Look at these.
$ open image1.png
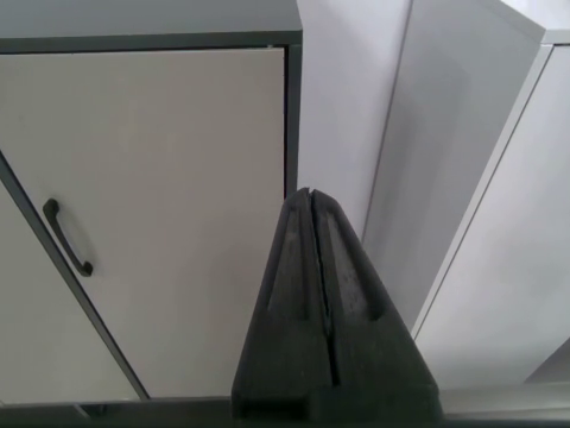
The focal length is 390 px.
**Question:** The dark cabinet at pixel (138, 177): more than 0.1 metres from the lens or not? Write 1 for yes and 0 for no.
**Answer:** 1

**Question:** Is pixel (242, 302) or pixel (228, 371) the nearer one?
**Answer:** pixel (242, 302)

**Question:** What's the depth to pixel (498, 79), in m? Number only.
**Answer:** 0.324

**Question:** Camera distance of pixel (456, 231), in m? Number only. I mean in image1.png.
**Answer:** 0.403

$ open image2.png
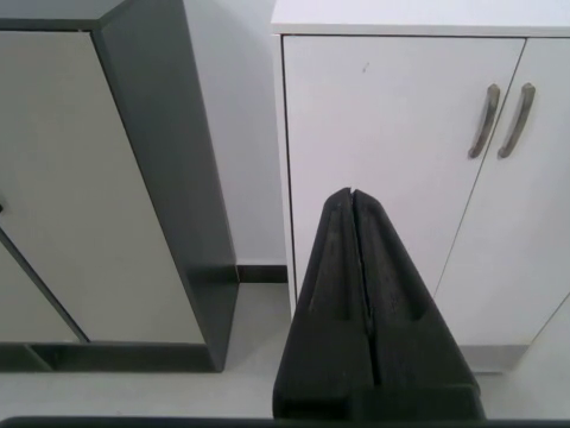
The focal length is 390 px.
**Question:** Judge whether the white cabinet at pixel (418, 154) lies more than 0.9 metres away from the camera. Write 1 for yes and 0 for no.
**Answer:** 0

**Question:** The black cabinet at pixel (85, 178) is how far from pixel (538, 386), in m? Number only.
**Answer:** 0.984

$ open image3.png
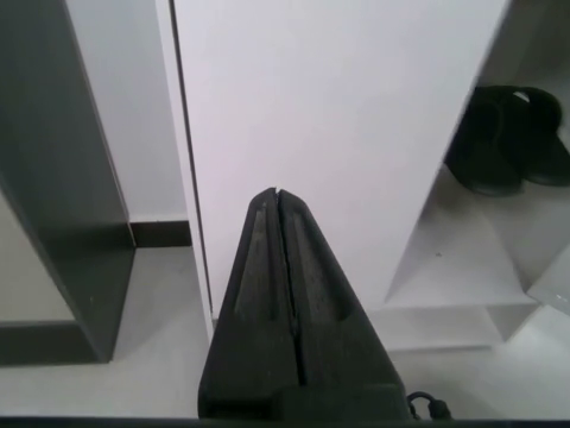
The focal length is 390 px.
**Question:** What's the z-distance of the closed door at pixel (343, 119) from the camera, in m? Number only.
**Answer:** 0.344

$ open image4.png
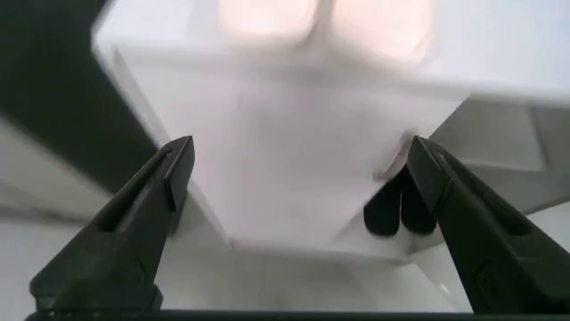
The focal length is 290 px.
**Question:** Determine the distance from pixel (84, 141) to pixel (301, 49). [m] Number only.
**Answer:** 0.471

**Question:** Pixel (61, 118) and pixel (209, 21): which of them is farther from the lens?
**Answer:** pixel (61, 118)

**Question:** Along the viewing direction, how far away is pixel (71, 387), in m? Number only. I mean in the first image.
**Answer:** 0.622

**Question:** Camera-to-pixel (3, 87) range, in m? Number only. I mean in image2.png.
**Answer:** 0.439

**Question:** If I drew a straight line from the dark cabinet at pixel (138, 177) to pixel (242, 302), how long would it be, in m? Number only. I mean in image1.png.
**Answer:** 0.202

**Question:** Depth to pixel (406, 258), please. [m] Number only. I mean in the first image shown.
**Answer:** 0.549

